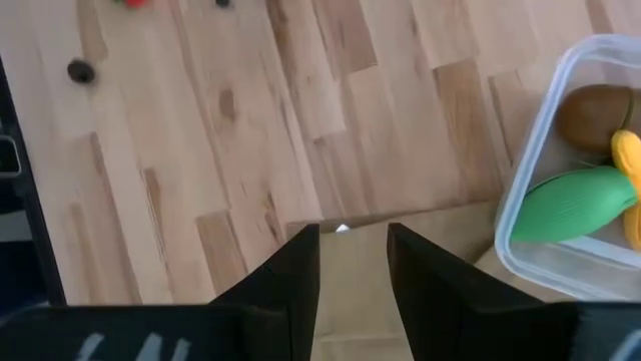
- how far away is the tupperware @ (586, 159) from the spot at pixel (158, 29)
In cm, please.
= 42.3
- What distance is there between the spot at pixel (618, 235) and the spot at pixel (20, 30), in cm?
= 63.5
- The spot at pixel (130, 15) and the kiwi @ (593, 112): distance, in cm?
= 43.5
